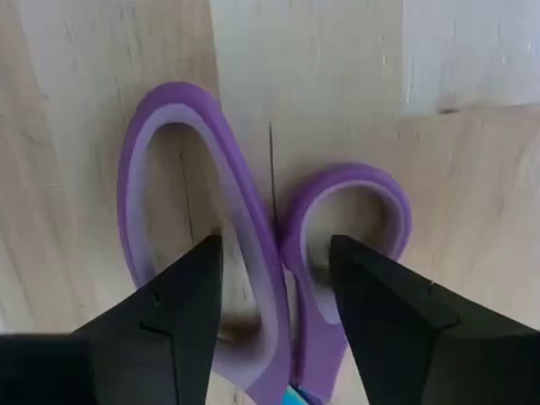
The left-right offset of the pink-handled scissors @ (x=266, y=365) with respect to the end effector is 6 millimetres to the left.
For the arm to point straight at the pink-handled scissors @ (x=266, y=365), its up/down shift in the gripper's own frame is 25 millimetres down.
